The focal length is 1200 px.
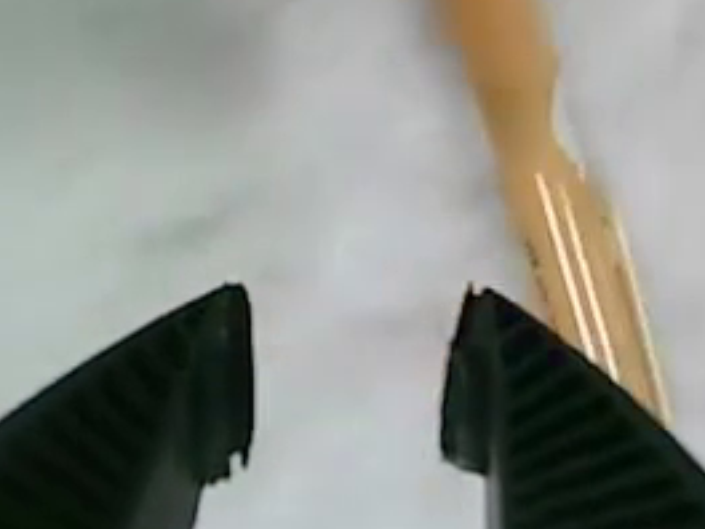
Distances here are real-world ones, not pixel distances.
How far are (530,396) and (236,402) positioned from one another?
33 millimetres

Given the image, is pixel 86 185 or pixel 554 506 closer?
pixel 554 506

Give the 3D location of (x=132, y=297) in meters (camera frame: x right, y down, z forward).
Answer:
(-0.029, 0.004, 0.159)

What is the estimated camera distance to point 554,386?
118mm

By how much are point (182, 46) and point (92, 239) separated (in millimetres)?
28

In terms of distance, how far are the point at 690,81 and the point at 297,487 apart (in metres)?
0.077

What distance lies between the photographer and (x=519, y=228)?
0.537 feet

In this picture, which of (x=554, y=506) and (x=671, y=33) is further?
(x=671, y=33)

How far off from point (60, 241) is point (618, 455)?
79 millimetres

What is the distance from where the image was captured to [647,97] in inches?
6.30

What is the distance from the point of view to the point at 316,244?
0.526ft

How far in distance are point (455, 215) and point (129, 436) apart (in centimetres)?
6.5

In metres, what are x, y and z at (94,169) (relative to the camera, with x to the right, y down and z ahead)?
(-0.033, -0.012, 0.152)

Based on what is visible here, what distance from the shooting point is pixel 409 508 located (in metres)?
0.176

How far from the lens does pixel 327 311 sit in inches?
6.45

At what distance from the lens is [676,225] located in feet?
0.548

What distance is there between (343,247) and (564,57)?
0.038 metres

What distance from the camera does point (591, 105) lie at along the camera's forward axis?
0.159 metres

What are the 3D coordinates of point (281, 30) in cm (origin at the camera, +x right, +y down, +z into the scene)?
(-0.9, -2.9, 15.0)

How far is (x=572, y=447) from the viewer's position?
0.109m
